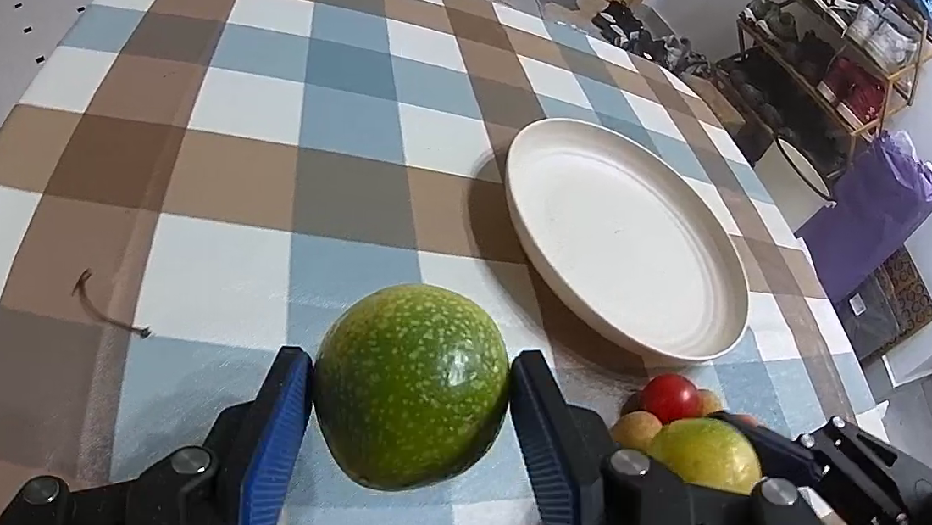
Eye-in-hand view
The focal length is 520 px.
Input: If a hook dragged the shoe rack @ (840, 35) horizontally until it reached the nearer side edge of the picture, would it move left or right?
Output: right
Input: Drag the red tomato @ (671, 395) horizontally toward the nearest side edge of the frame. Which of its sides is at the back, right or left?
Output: left
